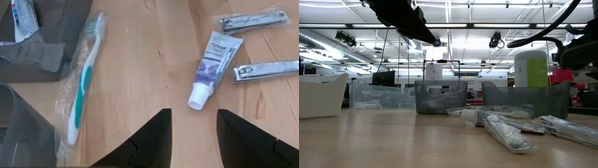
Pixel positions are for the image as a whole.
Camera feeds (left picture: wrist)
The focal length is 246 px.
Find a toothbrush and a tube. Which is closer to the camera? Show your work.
Toothbrush: pixel (84, 77), depth: about 27.1 cm
Tube: pixel (20, 10), depth: about 30.5 cm
Comparison: 27.1 < 30.5
Closer: toothbrush
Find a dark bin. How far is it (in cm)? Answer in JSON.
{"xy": [73, 25], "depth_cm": 27.7}
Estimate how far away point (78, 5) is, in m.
0.287
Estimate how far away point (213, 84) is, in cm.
24.3
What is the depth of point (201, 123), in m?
0.241
